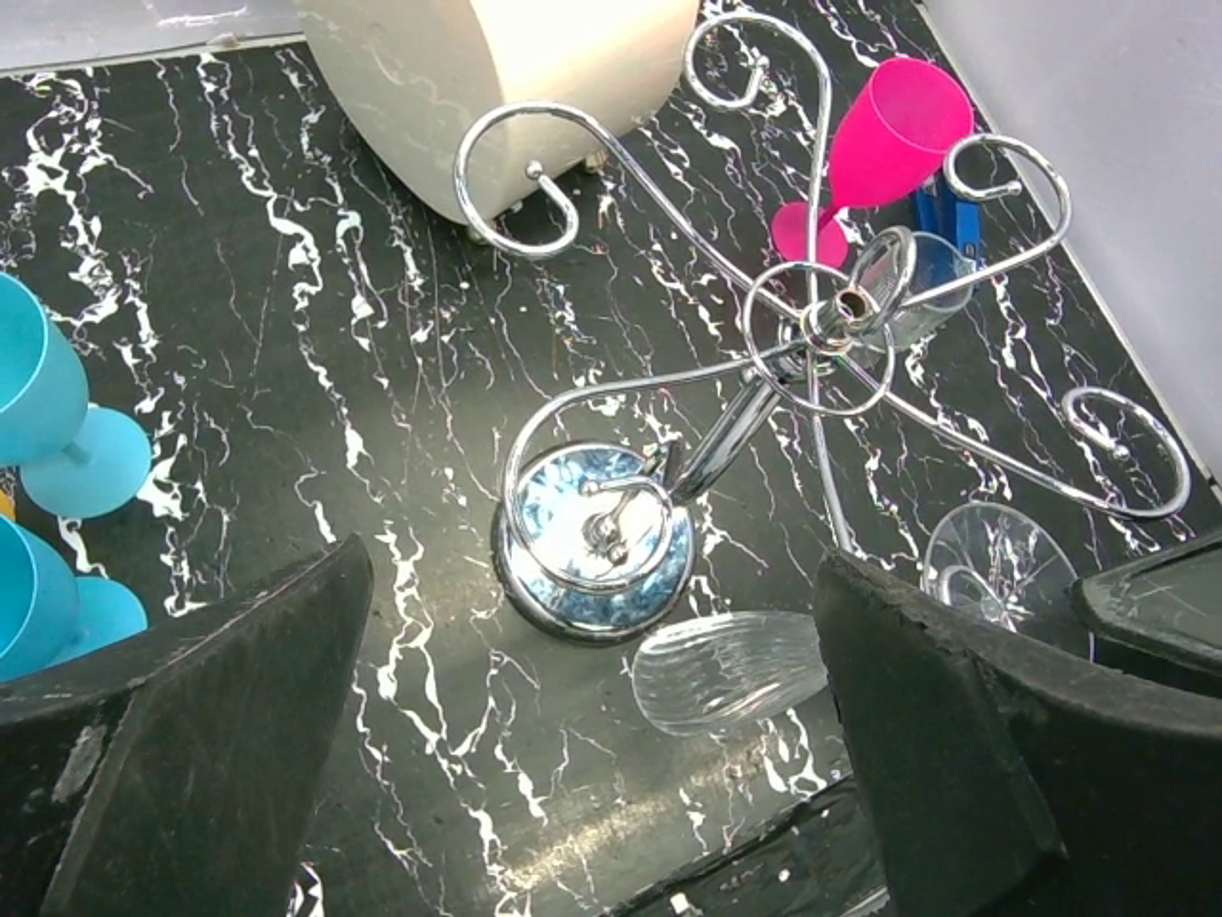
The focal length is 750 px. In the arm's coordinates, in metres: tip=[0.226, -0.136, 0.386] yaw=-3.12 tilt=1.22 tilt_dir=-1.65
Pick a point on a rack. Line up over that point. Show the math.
Rack: at (812, 335)
Going straight down, the gripper lands at: (450, 675)
Error right in the picture: about 0.083 m
Error up in the picture: about 0.086 m
Picture right, in the arm's axes = (cos(yaw), sin(yaw)) = (cos(-3.12), sin(-3.12)) = (-1.000, -0.022)
Picture up, in the arm's axes = (-sin(yaw), cos(yaw)) = (0.022, -1.000)
Move = error right * picture right + error up * picture up = 0.083 * (-1.000, -0.022) + 0.086 * (0.022, -1.000) = (-0.081, -0.088) m
Target = tip + move = (0.226, -0.136) + (-0.081, -0.088) = (0.145, -0.224) m
Distance to move = sqrt((-0.081)^2 + (-0.088)^2) = 0.120 m
Already lined up (within 0.02 m)? 0.120 >= 0.02, so no
